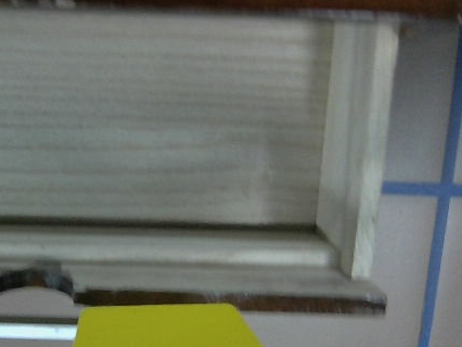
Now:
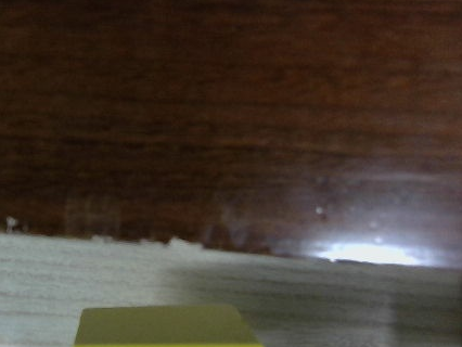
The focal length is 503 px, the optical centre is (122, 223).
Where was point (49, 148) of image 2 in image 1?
out of view
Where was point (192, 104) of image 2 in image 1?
out of view
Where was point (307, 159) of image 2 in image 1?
out of view
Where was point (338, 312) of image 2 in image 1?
[230, 116]
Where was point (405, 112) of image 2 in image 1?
out of view
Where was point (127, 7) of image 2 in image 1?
out of view
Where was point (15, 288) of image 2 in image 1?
out of view
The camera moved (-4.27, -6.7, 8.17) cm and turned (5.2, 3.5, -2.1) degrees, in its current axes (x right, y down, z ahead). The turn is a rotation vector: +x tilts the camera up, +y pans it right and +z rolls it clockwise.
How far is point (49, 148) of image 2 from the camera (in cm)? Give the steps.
Same point in image 1: out of view, so can't triangulate
Estimated depth ~ 10.4 cm
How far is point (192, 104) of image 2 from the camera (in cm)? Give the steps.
Same point in image 1: out of view, so can't triangulate
Estimated depth ~ 10.4 cm
